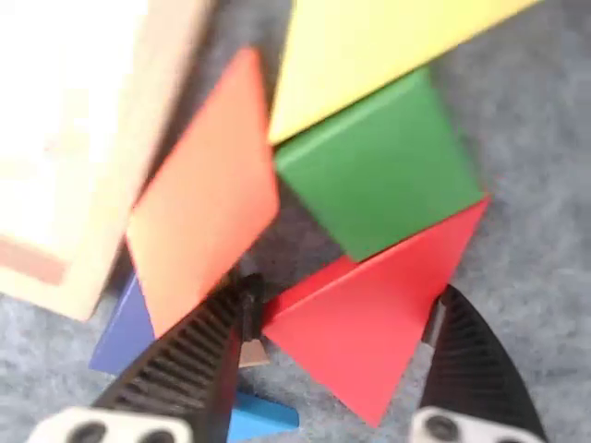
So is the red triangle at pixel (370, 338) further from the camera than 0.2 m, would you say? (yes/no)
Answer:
No
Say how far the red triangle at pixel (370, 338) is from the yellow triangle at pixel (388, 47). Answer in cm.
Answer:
~7.7 cm
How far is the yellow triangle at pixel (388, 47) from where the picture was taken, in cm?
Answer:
~7.4 cm
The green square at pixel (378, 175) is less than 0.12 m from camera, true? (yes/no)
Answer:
Yes
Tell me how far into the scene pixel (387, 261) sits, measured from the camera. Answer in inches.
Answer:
~4.0 in
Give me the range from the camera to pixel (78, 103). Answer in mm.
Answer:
~94 mm
